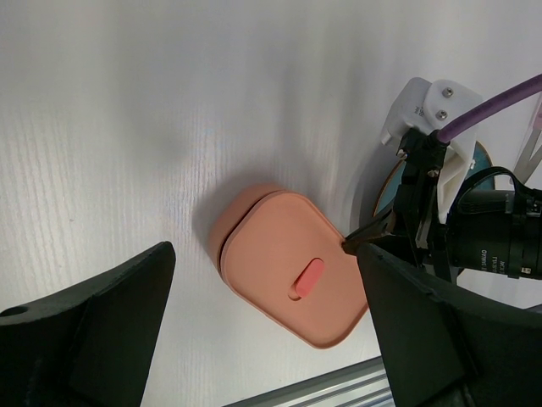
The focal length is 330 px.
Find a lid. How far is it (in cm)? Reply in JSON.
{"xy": [284, 263], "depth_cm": 30.0}
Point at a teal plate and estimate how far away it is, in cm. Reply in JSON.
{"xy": [483, 161], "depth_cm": 41.4}
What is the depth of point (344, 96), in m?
0.33
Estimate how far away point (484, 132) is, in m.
0.44
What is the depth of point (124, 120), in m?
0.26
